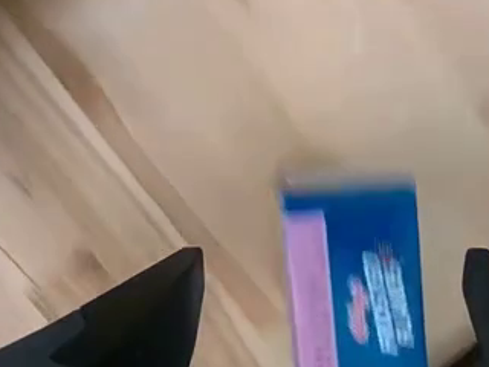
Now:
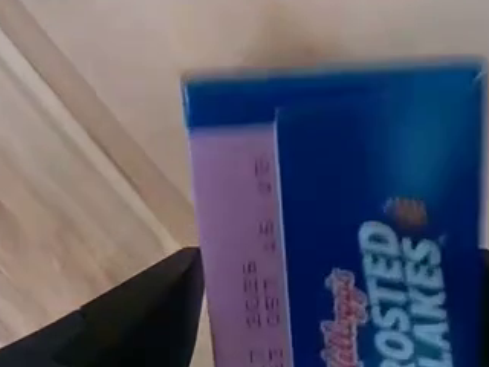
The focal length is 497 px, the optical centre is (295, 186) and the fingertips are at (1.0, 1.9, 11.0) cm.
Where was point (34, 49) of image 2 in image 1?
[136, 164]
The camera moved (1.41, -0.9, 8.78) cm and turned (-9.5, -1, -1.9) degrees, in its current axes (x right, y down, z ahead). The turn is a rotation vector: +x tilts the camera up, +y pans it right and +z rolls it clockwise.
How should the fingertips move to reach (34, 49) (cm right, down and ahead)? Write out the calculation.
Same point in image 1: (136, 164)
Lens distortion: small
With the camera's turn undone = (136, 164) rotated by (9.5, 1, 1.9) degrees = (144, 75)
Shift in x = 144 - 34 = 110 px
Pixels from centre = 144 - 295 = -151 px
Depth = (focal length * move right - pixels from centre * move ahead) / shift = (497 * 1.41 - (-151) * 8.78) / 110 = (700.77 - (-1325.78)) / 110 = 2026.55 / 110 = 18.4 cm
Right of the camera = (x - centre x) * depth / focal length = (34 - 295) * 18.4 / 497 = -9.7 cm
Down from the camera = (y - centre y) * depth / focal length = (49 - 186) * 18.4 / 497 = -5.1 cm
Offset = (right, down, depth) - fingertips = (-9.7, -5.1, 18.4) - (1.0, 1.9, 11.0) = (-10.7, -7.0, 7.4) cm
Between the fingers? no
